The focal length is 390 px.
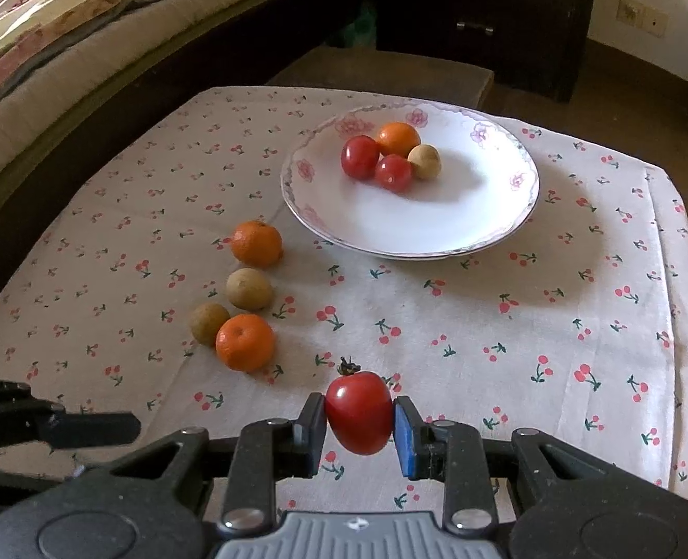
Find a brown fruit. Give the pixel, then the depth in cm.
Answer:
[424, 161], 27.9 cm

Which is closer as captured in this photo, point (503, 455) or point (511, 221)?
point (503, 455)

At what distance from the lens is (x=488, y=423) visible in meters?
0.188

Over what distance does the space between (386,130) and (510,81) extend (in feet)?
2.689

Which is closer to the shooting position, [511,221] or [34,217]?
[511,221]

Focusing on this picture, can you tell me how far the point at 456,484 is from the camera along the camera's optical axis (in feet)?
0.212

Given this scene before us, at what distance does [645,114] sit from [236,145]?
1179 mm

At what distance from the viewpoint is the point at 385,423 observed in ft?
0.434

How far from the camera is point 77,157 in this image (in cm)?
36.2

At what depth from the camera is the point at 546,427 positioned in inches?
7.09

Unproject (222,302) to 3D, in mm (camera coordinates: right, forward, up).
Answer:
(-83, 256, -15)

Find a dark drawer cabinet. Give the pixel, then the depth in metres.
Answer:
(478, 15), 0.766 metres

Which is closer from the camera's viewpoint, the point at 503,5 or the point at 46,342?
the point at 46,342

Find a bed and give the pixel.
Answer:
(42, 57)

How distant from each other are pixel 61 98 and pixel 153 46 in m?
0.152

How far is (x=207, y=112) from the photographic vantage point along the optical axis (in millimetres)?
430

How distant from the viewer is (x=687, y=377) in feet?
0.570

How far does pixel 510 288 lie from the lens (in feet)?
0.774

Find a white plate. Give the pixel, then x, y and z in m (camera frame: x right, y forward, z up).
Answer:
(457, 223), at (0.080, 0.264, 0.040)

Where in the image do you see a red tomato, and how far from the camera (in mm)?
(359, 412), 132 mm

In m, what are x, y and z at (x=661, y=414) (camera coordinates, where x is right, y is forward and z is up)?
(0.192, 0.164, -0.076)

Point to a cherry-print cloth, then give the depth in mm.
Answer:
[535,327], 216 mm

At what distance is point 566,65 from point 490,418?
0.971 meters
